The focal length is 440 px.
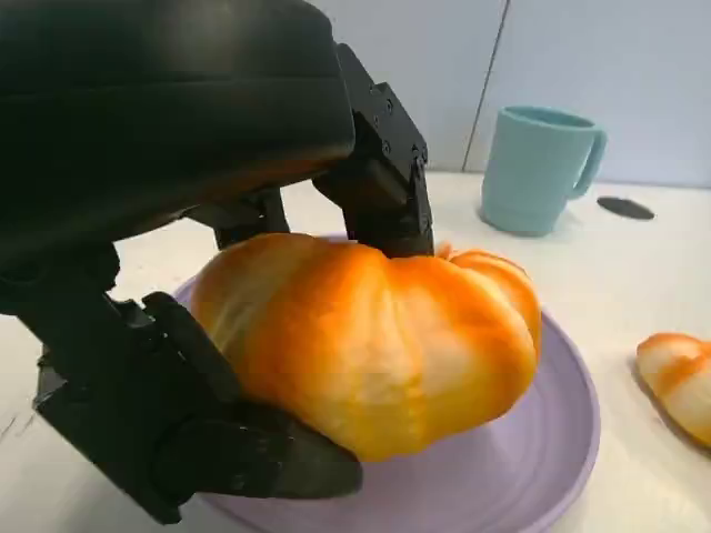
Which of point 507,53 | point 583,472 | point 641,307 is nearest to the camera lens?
point 583,472

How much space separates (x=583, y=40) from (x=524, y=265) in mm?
245

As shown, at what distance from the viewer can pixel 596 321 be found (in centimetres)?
28.4

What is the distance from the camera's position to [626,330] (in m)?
0.28

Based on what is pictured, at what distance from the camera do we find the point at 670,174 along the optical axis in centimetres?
51.4

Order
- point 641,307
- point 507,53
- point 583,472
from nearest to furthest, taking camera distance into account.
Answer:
point 583,472 < point 641,307 < point 507,53

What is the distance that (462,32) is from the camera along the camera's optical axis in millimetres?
403

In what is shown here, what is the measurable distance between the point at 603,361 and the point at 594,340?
1.9 cm

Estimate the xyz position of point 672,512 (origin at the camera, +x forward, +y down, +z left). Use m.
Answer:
(0.178, 0.101, -0.128)

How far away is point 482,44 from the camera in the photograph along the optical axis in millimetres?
410

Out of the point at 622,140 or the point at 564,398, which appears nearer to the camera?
the point at 564,398

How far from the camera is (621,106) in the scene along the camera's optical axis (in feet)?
1.49

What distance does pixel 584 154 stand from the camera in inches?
13.03

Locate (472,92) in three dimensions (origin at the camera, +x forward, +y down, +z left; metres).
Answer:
(0.438, -0.177, -0.112)

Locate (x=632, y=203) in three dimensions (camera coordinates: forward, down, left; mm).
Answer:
(471, -70, -294)

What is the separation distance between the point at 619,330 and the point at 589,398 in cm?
11.1

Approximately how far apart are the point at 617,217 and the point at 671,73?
157mm

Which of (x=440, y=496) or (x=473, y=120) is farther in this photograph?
(x=473, y=120)

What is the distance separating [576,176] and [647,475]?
0.750 feet

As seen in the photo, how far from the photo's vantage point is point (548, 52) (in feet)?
1.37

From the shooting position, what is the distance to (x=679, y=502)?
0.18 m

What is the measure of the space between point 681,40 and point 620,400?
15.22 inches
